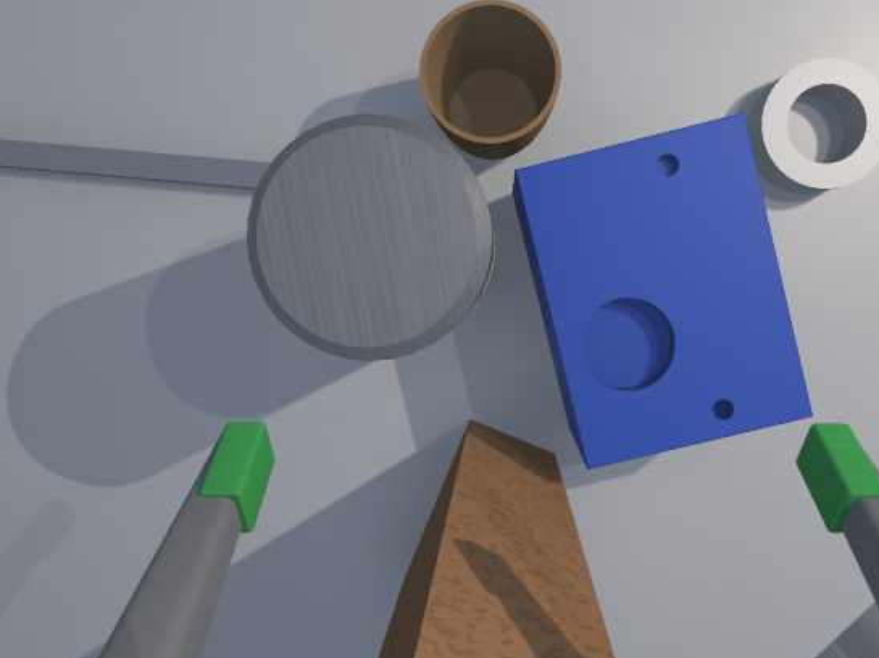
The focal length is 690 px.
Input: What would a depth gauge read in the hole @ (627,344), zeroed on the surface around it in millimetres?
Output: 8
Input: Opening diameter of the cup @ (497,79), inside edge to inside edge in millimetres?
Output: 45
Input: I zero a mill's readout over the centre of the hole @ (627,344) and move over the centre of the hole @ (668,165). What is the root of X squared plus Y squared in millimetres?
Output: 62
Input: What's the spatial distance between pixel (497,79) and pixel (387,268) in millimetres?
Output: 147
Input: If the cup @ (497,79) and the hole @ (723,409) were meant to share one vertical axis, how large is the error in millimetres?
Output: 141
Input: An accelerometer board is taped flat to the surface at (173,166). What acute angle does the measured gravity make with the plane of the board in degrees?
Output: 90
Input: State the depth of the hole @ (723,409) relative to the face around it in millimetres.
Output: 8
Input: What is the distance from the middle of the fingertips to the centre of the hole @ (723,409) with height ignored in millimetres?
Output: 72
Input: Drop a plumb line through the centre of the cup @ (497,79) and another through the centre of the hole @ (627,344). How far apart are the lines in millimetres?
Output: 105
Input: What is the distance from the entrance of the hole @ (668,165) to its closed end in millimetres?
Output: 4
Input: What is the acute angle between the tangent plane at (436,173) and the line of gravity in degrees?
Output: 90
